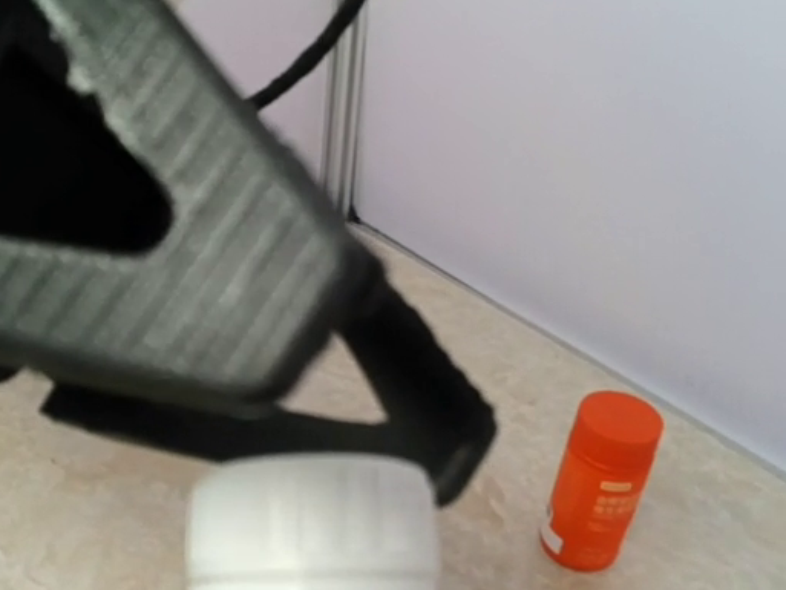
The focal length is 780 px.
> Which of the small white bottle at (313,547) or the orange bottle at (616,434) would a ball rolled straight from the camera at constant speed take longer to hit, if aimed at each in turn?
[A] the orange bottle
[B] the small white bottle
A
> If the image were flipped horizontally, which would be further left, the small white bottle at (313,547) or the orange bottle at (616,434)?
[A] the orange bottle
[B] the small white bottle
A
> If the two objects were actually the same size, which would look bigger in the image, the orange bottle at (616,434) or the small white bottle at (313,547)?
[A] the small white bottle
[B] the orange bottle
A
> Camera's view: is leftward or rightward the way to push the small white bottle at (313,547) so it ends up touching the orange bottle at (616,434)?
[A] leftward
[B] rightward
B
